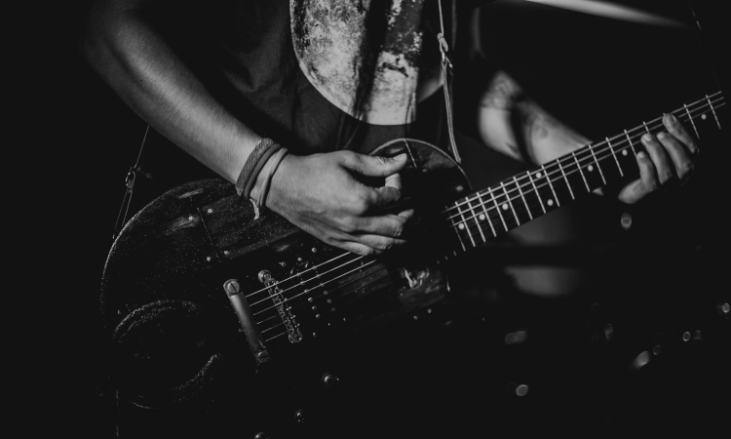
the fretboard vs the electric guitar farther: the fretboard
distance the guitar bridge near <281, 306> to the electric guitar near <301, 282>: 3.4 cm
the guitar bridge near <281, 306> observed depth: 49.4 cm
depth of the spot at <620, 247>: 85.9 cm
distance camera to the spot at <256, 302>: 48.6 cm
